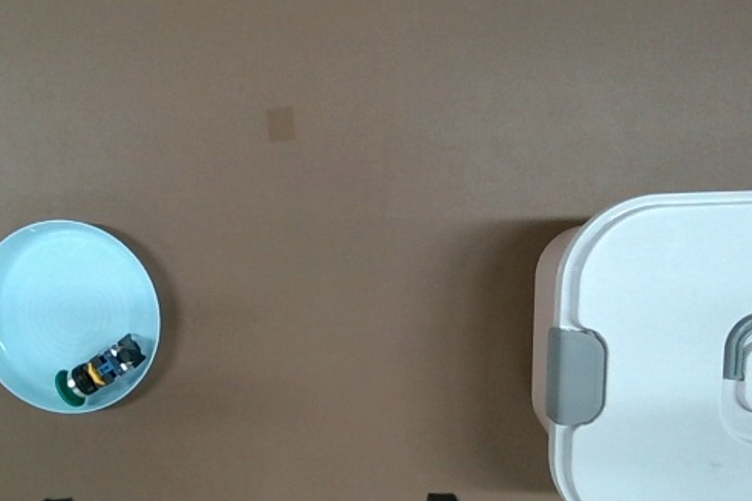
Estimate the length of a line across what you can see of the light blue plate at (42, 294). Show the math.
Actual size ≈ 18.2 cm
Opposite edges: (66, 221), (66, 412)
Size in the image = 412 - 221 = 191 px
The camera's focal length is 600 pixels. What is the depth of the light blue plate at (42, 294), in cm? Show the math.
Depth = focal length · actual size / size in the image = 600 · 18.2 / 191 = 57.2 cm
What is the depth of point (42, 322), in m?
0.575
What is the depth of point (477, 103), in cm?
51.7
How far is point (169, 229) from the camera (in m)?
0.554
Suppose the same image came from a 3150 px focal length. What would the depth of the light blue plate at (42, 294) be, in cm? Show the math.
Depth = focal length · actual size / size in the image = 3150 · 18.2 / 191 = 300.2 cm
